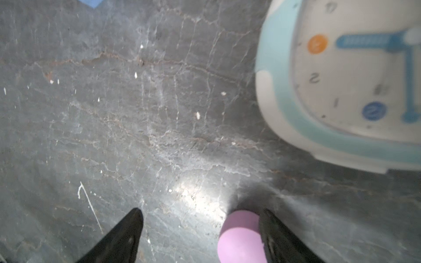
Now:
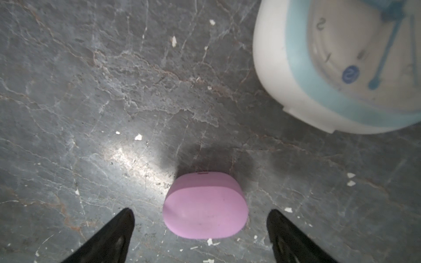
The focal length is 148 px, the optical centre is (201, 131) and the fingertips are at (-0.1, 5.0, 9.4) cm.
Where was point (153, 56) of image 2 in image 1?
[185, 130]
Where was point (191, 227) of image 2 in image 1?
out of view
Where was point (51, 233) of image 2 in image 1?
out of view
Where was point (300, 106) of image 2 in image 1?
[324, 153]
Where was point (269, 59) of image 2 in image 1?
[273, 118]
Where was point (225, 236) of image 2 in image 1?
out of view
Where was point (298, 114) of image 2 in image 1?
[327, 159]
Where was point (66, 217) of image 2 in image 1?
[143, 262]
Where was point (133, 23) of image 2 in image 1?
[169, 111]
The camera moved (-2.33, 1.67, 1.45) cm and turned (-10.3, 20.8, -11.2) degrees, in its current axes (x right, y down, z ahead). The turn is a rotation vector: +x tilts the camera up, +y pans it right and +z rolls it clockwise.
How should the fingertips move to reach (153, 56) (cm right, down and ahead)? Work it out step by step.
In image 1: (185, 130)
Lens distortion: small, but non-square pixels can throw off triangulation
Estimated depth ≈ 10.0 cm
Right of the camera ≈ -3.3 cm
Down from the camera ≈ -4.8 cm
Offset = (right, down, depth) - fingertips = (-3.3, -4.8, 10.0) - (-0.1, 5.0, 9.4) = (-3.2, -9.8, 0.6) cm
Is that point where the fingertips would close? no
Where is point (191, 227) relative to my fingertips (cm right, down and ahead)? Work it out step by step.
In image 1: out of view, so can't triangulate
Estimated depth ≈ 10.1 cm
Right of the camera ≈ -0.7 cm
Down from the camera ≈ 6.1 cm
Offset = (right, down, depth) - fingertips = (-0.7, 6.1, 10.1) - (-0.1, 5.0, 9.4) = (-0.6, 1.1, 0.7) cm
Is that point where the fingertips would close? maybe
